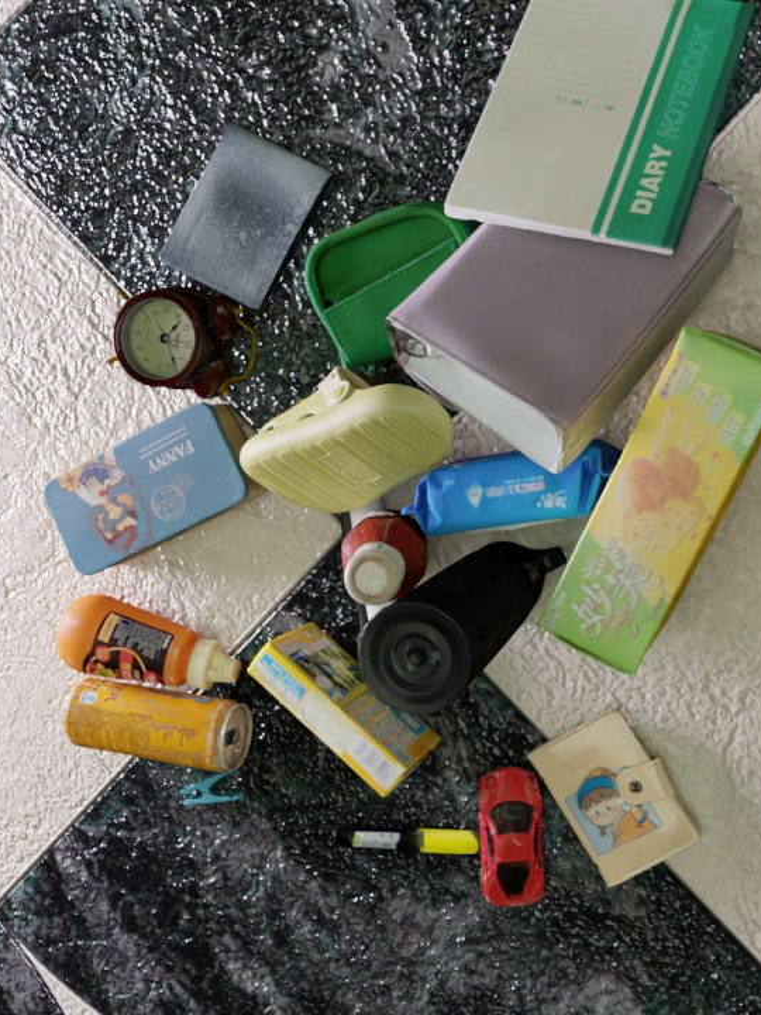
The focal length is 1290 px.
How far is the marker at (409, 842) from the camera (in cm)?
101.4
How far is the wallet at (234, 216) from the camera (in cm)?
98.1
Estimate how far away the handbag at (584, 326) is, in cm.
84.8
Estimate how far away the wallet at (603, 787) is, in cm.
94.8
